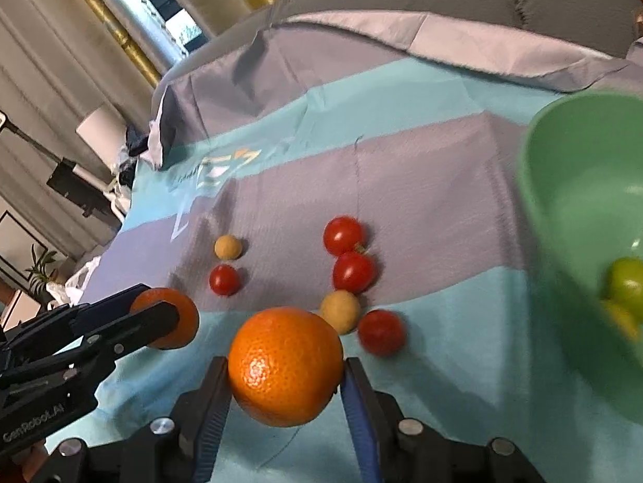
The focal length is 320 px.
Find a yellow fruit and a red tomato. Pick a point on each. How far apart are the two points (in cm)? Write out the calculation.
Yellow fruit: at (228, 247), depth ≈ 30.1 cm
Red tomato: at (381, 331), depth ≈ 16.7 cm
Difference in the image plane ≈ 12.5 cm
Depth difference = 30.1 - 16.7 = 13.4 cm
Straight-line distance = √(difference in the image plane² + depth difference²) = √(12.5² + 13.4²) = 18.3 cm
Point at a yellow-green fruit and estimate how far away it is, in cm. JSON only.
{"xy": [341, 308], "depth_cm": 19.1}
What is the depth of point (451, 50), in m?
0.293
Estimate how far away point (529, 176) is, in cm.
11.3
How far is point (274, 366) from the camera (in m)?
0.099
